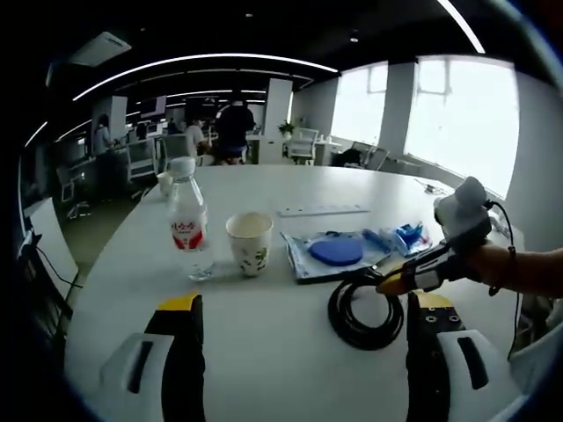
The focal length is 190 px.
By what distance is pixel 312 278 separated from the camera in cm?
28.6

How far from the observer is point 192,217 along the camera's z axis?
20.0 cm

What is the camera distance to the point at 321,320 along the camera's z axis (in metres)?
0.21

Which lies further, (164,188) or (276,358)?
(164,188)

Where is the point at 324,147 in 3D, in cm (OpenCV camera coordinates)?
(45.4, -126.8, 319.6)

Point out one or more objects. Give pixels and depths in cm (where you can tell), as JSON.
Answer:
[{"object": "clear plastic bottle", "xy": [188, 220]}, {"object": "smooth matt white table", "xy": [265, 351], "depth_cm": 16.8}]

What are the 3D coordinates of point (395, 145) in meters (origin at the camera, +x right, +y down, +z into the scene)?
(1.554, -1.157, 2.559)

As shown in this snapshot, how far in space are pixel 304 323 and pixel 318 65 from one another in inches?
189.32

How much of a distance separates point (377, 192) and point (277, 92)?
5.42 meters

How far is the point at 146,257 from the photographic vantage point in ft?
0.84

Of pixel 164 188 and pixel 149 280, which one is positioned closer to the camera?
pixel 149 280

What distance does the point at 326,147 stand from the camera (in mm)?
3167

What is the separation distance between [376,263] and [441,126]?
2.62 meters

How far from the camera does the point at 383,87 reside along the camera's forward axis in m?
2.52

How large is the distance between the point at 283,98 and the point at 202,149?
3.81m

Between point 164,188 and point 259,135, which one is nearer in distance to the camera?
point 164,188

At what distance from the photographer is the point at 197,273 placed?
9.31 inches

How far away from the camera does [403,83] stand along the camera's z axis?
2087mm
